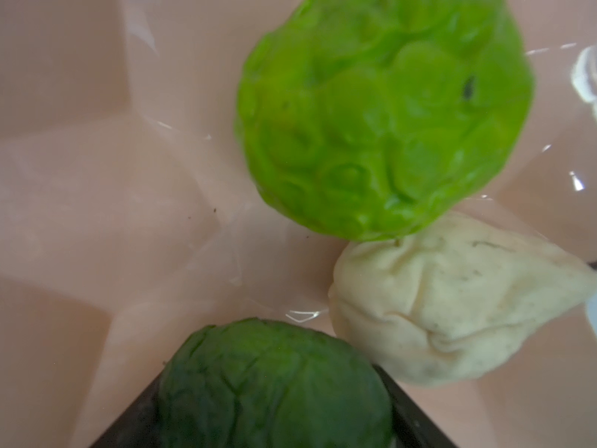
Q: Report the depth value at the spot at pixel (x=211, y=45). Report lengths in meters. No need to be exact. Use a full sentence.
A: Measured from the camera, the spot at pixel (x=211, y=45) is 0.07 m away.
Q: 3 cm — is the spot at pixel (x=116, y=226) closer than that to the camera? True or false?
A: False
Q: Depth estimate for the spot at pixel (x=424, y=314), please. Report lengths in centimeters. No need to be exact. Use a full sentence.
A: The spot at pixel (x=424, y=314) is at a depth of 8 cm.
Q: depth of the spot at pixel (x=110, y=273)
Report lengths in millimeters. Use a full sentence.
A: The spot at pixel (x=110, y=273) lies at roughly 70 mm from the camera.
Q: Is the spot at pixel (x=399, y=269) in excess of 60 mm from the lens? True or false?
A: True
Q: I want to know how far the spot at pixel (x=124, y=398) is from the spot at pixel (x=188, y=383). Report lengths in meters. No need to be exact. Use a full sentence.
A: The actual distance between the spot at pixel (x=124, y=398) and the spot at pixel (x=188, y=383) is close to 0.04 m.
